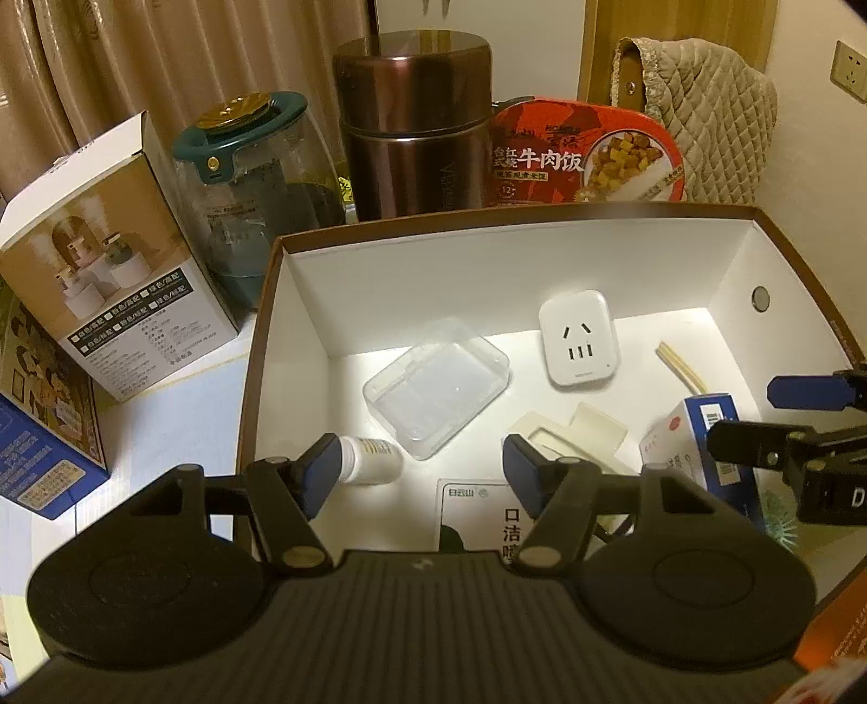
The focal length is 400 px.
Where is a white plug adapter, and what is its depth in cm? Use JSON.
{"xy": [580, 339], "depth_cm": 24.2}
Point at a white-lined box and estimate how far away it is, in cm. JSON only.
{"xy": [488, 271], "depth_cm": 24.1}
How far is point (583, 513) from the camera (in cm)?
7.3
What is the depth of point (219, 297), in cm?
28.8
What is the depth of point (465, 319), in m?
0.277
